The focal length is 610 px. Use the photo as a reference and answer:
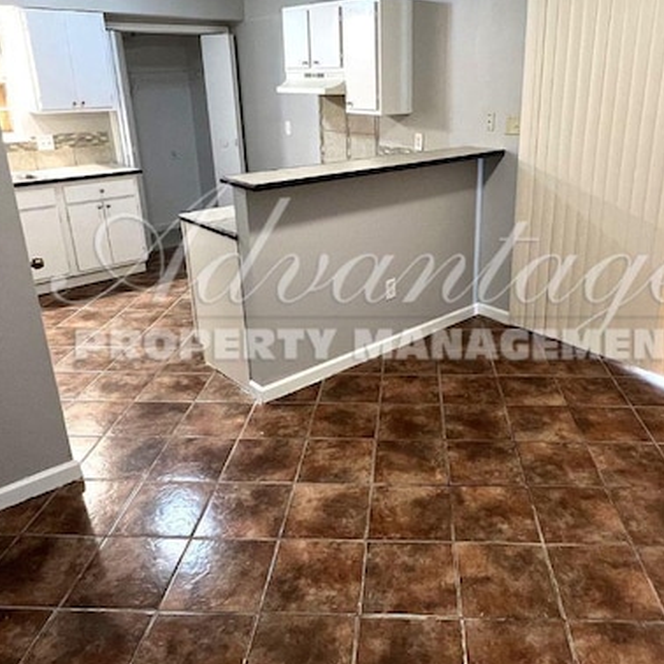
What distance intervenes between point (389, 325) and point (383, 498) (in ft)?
4.45

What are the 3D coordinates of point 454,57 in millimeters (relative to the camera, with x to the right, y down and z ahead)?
(753, -1690, 3539)

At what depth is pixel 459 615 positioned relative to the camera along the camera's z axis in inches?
74.2

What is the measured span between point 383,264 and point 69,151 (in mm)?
3074

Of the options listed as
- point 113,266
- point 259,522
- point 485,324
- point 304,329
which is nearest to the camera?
point 259,522

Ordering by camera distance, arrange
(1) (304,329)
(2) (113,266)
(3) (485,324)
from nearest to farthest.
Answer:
(1) (304,329) < (3) (485,324) < (2) (113,266)

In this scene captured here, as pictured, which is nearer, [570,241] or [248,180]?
[248,180]

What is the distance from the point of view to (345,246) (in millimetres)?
3167

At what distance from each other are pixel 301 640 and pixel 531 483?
1.09m

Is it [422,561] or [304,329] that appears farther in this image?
[304,329]

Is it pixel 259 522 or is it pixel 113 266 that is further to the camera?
pixel 113 266

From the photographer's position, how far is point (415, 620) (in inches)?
74.1

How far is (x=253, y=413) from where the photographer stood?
10.0 ft

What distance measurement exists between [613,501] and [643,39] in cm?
207

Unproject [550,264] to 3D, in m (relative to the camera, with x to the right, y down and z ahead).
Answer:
(1.29, -0.40, 3.43)

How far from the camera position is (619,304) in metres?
3.17

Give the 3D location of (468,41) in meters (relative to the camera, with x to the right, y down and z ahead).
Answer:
(0.82, -1.74, 3.42)

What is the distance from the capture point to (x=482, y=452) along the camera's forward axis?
8.67 feet

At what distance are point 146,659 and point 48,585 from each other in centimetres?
50

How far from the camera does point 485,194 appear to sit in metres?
3.67

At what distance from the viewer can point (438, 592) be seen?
6.46 ft

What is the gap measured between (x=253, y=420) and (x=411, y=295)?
48.6 inches

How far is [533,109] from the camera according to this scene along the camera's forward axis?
3193mm
